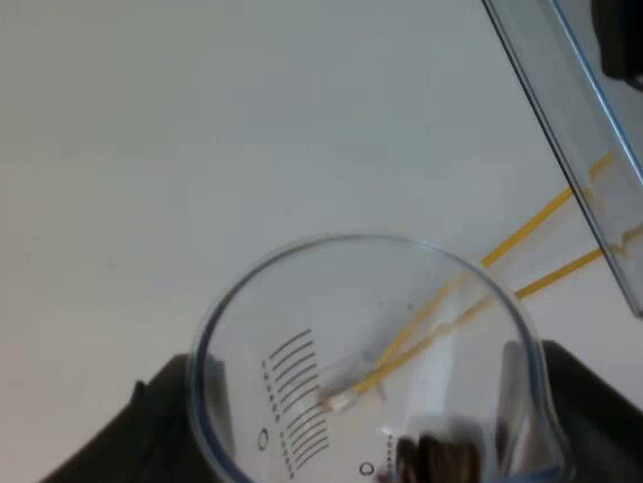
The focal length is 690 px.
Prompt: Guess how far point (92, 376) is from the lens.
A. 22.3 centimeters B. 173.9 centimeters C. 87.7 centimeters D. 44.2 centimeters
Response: C. 87.7 centimeters

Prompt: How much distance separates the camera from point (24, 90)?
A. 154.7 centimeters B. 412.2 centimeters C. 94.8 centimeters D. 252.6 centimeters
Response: C. 94.8 centimeters

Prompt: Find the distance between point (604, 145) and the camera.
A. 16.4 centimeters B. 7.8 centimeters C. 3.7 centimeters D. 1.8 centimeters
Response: A. 16.4 centimeters

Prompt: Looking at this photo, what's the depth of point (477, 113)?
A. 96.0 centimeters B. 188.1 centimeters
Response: A. 96.0 centimeters

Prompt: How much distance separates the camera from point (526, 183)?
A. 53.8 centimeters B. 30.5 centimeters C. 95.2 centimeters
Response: C. 95.2 centimeters

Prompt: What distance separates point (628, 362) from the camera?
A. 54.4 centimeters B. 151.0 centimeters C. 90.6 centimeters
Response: C. 90.6 centimeters

